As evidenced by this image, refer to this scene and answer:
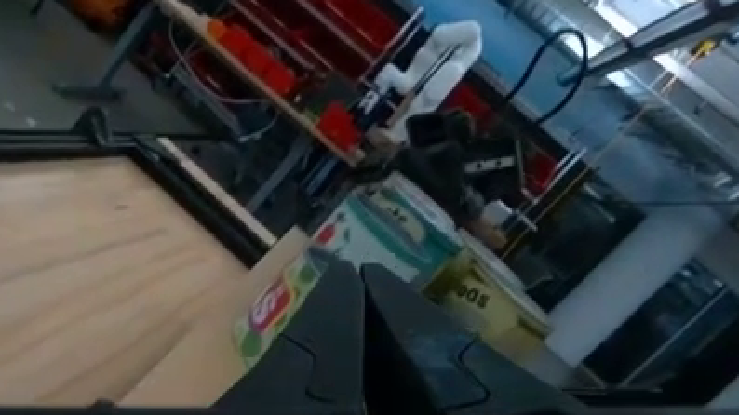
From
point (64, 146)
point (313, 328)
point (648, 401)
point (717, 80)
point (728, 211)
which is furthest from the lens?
point (728, 211)

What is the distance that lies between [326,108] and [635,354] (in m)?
3.086

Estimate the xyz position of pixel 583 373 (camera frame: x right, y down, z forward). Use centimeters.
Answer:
(158.6, 123.8, 471.0)

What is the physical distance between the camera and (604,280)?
15.281 feet

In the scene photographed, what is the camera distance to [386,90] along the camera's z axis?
261.7cm

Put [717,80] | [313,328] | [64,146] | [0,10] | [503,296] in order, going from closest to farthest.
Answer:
[313,328] < [503,296] < [64,146] < [0,10] < [717,80]

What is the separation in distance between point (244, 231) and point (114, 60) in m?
3.389

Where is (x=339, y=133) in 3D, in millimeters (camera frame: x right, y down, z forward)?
(-160, -383, 3091)

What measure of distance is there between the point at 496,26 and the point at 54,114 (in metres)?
3.118

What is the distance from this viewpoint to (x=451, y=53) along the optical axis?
8.240ft

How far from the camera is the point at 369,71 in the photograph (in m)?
4.372

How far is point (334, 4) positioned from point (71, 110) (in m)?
2.036

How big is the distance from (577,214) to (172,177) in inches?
166.51

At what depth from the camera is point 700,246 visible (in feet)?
15.213

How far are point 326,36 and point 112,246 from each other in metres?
4.013

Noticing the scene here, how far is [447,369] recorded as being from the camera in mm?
69

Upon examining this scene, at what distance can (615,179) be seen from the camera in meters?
4.622

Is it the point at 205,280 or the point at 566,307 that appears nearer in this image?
the point at 205,280

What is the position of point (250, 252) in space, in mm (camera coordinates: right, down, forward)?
(-161, 60, 799)

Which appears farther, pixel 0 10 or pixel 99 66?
pixel 99 66

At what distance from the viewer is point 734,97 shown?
155.52 inches

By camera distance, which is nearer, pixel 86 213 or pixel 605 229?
pixel 86 213

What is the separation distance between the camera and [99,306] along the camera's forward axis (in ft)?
1.609
